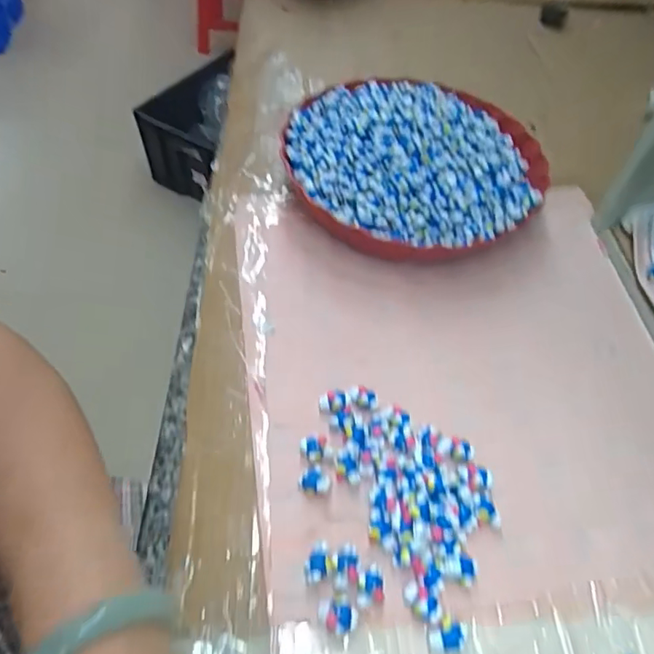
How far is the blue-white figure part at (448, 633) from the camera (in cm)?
27.8
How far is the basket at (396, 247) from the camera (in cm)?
48.4
